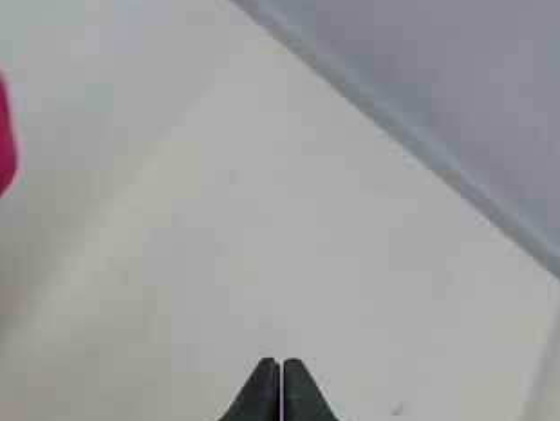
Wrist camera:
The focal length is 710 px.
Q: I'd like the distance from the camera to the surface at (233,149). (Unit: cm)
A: 51.5
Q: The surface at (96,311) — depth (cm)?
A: 42.1
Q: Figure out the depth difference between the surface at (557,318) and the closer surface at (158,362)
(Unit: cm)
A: 16.5
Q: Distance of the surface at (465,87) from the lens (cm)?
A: 56.7
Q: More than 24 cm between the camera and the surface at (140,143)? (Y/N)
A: Y
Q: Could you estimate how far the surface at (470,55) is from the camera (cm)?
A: 54.4
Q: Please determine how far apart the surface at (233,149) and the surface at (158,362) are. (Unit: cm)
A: 16.8
